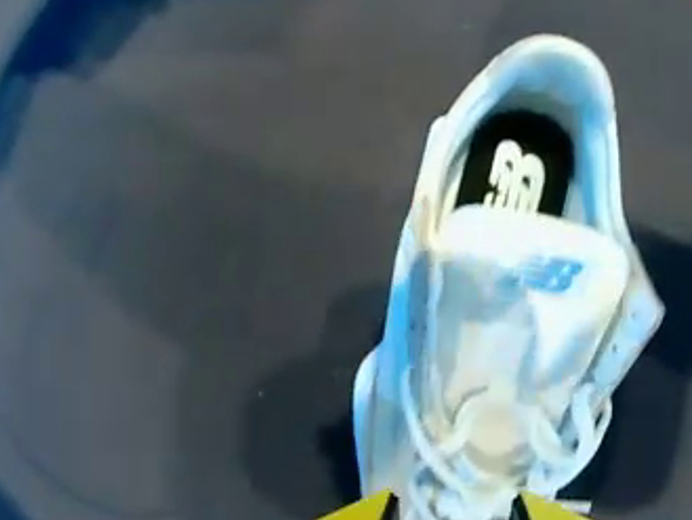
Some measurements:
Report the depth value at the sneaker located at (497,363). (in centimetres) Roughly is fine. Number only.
14
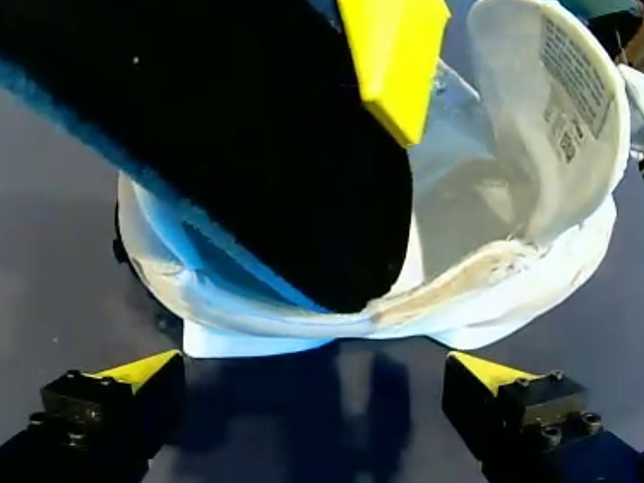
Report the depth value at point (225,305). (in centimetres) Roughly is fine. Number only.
11
